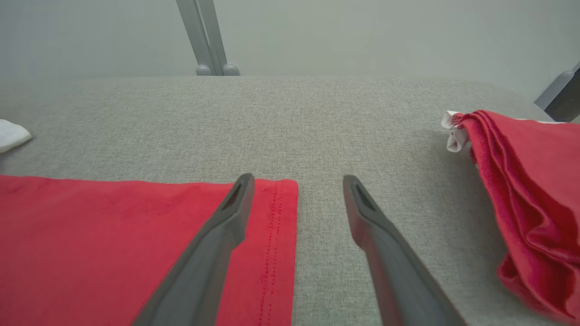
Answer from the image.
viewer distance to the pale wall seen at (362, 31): 51 centimetres
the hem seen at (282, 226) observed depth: 15 centimetres
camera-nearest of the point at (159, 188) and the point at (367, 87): the point at (159, 188)
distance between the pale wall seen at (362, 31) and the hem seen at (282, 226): 53 centimetres
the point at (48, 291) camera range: 13 centimetres
